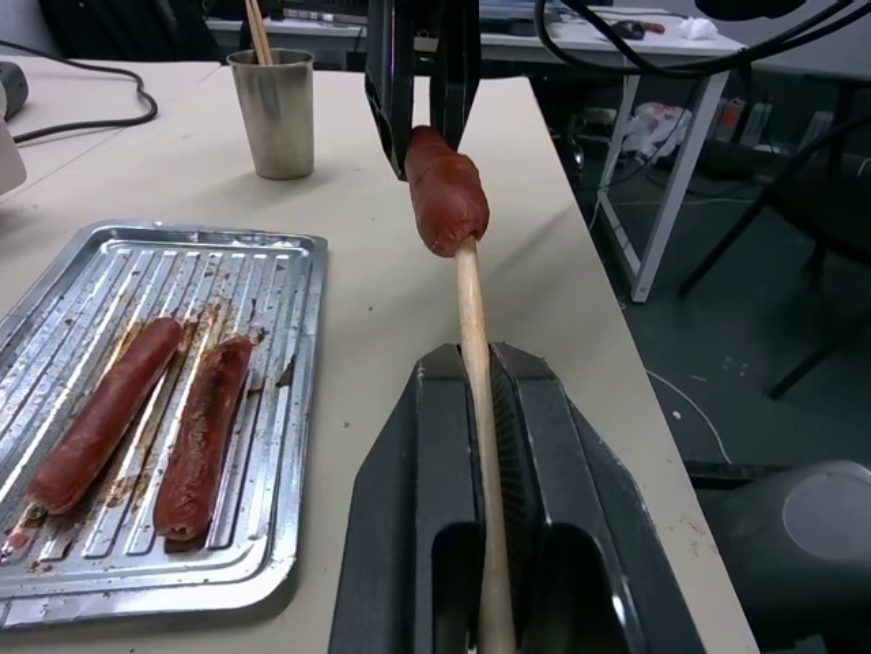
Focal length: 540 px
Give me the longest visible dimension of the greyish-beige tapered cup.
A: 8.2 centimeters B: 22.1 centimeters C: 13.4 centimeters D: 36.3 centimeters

A

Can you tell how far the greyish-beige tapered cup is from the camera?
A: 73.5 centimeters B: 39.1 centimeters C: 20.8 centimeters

B

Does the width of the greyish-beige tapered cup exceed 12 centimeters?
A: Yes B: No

B

